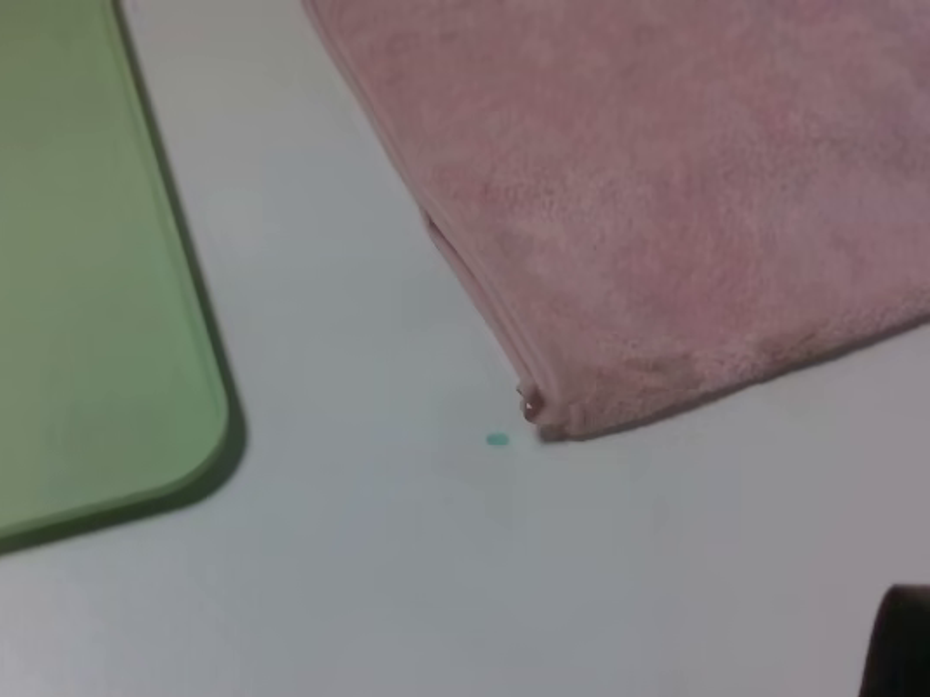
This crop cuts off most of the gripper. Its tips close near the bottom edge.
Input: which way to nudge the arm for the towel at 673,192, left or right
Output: From what I can see, right.
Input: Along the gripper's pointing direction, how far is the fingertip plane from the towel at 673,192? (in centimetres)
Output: 37.6 centimetres.
